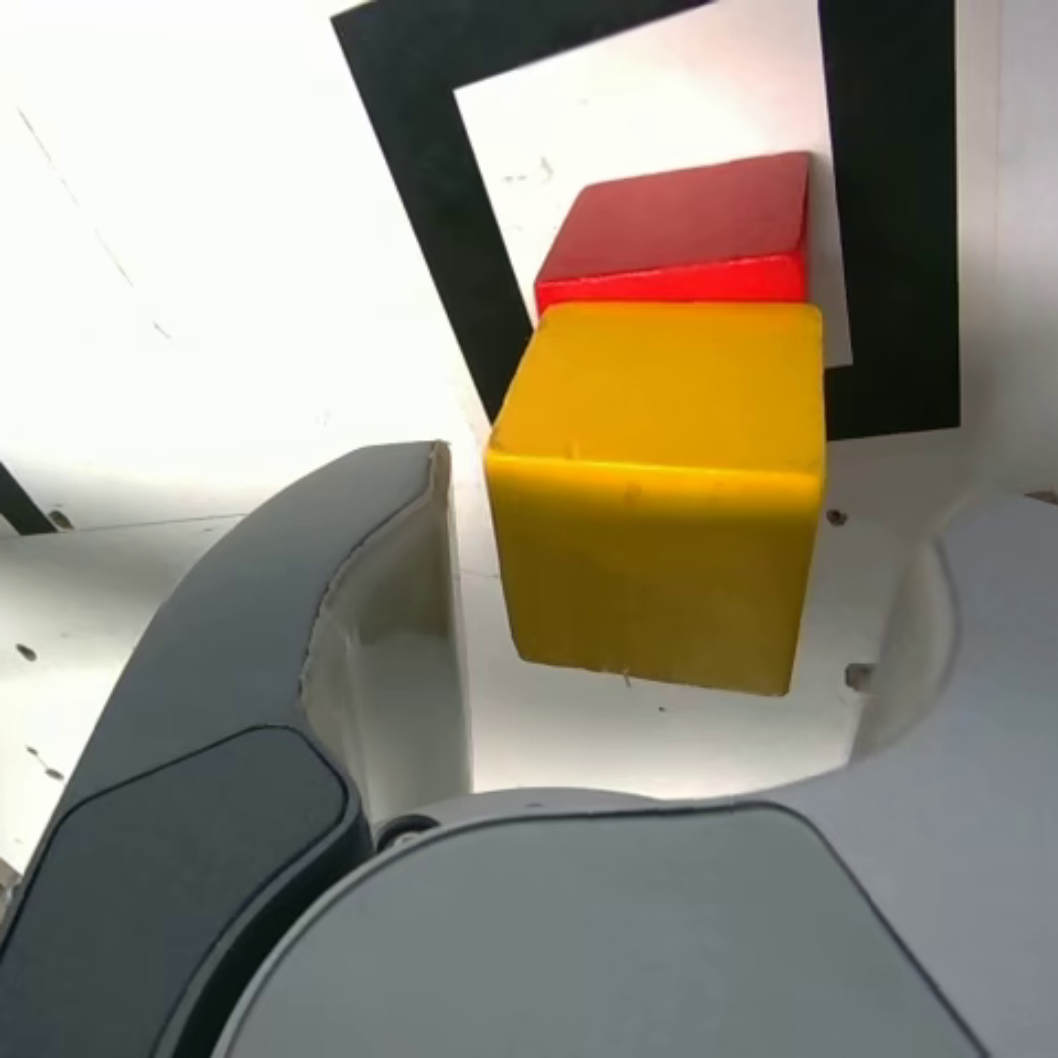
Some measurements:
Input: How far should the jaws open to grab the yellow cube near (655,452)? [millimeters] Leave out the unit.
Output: 38
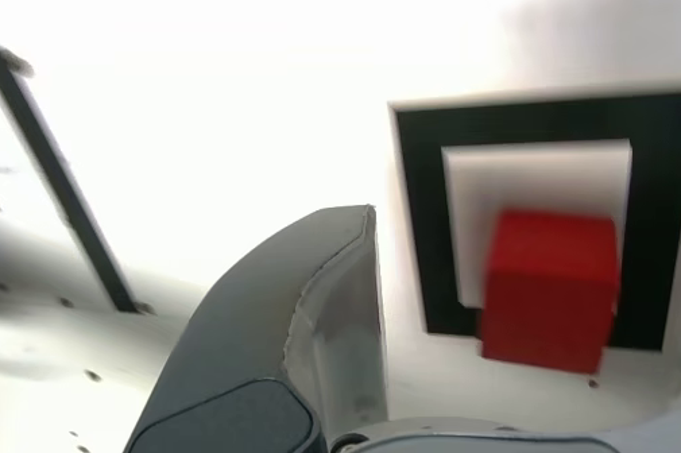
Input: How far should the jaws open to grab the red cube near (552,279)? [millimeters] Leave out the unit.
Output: 40
